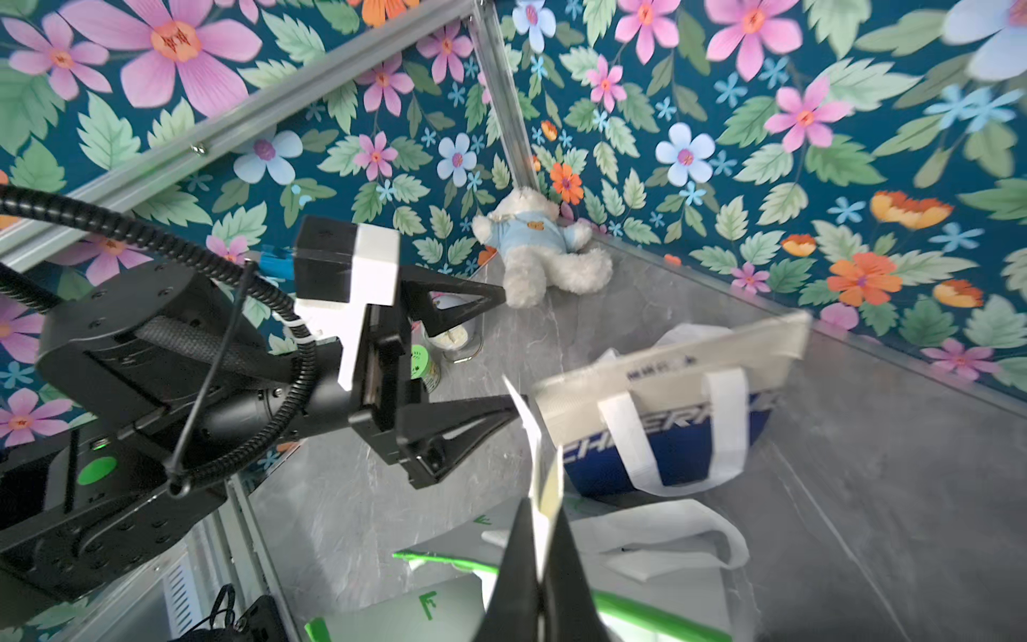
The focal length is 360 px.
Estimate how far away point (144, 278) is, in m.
0.185
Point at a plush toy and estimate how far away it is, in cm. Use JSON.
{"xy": [522, 230], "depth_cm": 62.6}
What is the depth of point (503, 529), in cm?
25.0
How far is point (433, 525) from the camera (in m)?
0.483
